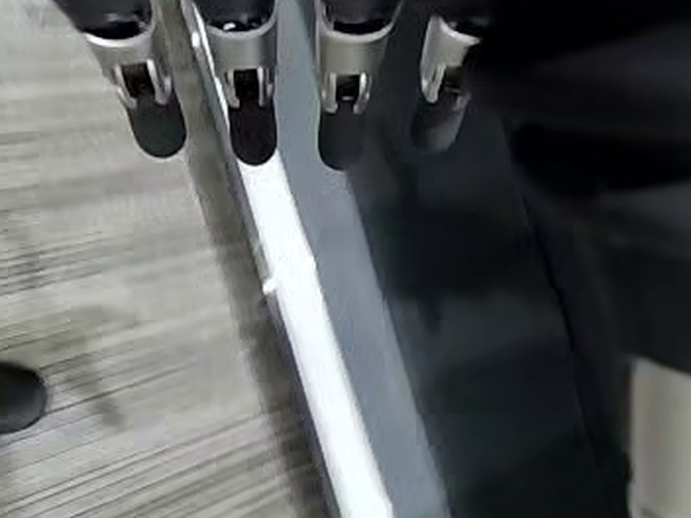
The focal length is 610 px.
Depth estimate for the point at (179, 236), please. [centimeters]
66.1 centimetres
how far is it the point at (132, 493) to the point at (179, 236)
[centimeters]
26.9 centimetres
Give the depth of the point at (63, 479) relative to the camera. [centimeters]
57.7 centimetres
What's the depth of the point at (55, 389) in this frame (centimeters)?
58.6 centimetres
Between the point at (55, 389) and the point at (63, 479), how far is it (centimeters)?
8.7 centimetres
What distance separates the point at (132, 493) from the camera (centimeters)?
60.4 centimetres
